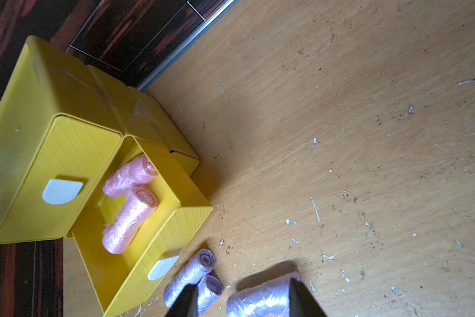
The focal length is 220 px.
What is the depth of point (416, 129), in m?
0.249
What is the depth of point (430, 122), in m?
0.243
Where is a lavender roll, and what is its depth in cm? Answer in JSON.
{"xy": [258, 301], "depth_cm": 28.0}
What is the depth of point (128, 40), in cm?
47.8
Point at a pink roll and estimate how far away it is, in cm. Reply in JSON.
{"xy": [140, 205], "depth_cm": 30.9}
